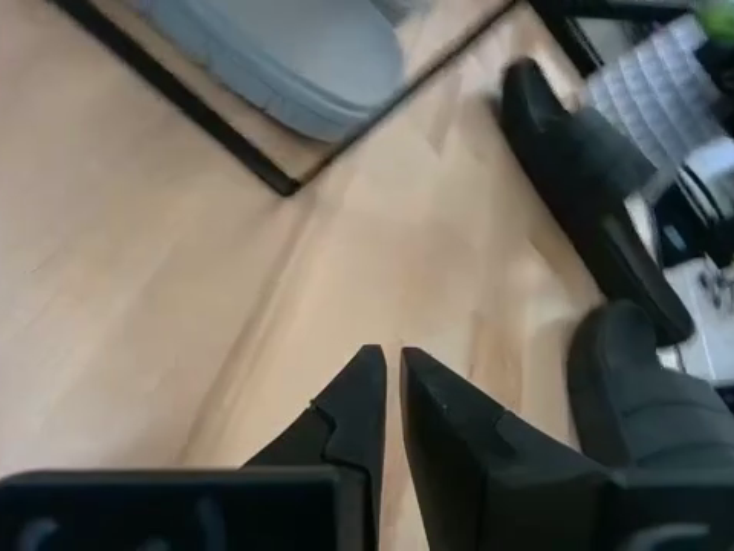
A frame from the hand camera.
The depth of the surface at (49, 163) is twelve centimetres.
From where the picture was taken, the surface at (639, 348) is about thirty centimetres away.
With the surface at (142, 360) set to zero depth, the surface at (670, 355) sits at twenty-eight centimetres.
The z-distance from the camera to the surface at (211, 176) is sixteen centimetres.
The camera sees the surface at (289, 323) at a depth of fifteen centimetres.
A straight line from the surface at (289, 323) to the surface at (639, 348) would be twenty-four centimetres long.
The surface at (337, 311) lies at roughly seventeen centimetres from the camera.
